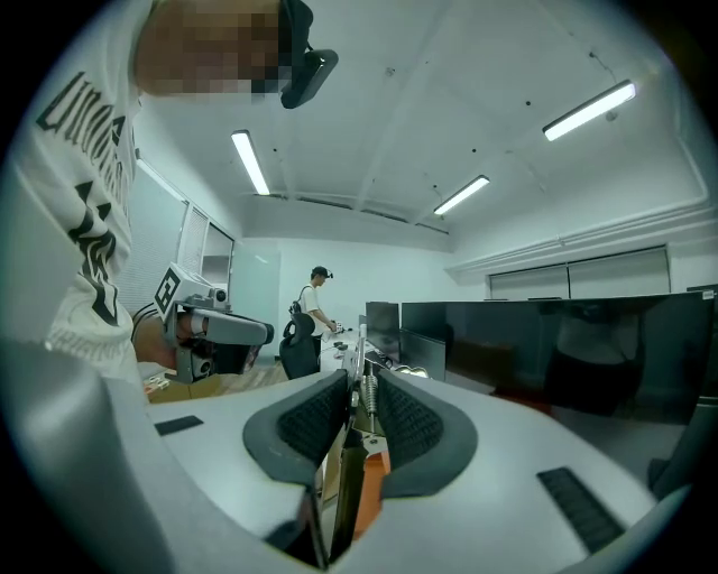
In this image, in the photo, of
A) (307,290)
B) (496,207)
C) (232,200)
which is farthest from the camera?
(496,207)

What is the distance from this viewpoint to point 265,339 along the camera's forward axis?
0.182 m

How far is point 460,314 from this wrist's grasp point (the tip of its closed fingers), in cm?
45.1

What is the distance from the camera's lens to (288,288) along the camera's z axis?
3.242 metres

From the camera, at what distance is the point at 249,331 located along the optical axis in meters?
0.175

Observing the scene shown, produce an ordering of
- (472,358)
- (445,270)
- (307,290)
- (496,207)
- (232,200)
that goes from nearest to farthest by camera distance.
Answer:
(472,358) < (307,290) < (232,200) < (496,207) < (445,270)

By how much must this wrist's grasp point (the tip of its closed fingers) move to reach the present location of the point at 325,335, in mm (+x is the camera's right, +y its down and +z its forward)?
(-475, 592, 2092)

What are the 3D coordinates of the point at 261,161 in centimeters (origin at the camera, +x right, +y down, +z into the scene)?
(-183.6, -232.3, 241.6)

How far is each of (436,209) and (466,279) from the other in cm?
225.8

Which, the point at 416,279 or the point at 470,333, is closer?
the point at 470,333

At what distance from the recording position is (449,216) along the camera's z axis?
4.096 m

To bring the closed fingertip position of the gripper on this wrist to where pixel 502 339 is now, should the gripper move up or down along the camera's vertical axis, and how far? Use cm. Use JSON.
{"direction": "down", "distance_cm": 6.7}

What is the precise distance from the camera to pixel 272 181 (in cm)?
297.3

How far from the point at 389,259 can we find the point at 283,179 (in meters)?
2.930

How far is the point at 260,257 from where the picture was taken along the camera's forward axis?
3.136m

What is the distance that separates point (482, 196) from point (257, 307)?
524.1 cm

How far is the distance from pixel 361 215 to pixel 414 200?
1.310 meters

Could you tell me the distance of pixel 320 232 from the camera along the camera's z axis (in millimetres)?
3600

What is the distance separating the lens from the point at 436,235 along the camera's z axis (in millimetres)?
4433

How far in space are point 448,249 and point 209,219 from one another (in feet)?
17.728

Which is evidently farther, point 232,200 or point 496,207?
point 496,207

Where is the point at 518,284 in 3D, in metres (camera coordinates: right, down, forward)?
(3.288, -0.079, 2.784)

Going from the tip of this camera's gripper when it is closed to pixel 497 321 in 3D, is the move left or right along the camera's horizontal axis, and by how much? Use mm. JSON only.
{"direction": "right", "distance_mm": 331}

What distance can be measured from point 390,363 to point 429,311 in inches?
18.80

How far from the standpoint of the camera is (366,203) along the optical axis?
12.538ft

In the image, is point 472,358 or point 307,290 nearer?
point 472,358

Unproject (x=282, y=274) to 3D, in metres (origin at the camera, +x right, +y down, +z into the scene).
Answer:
(-1.621, -0.282, 3.247)
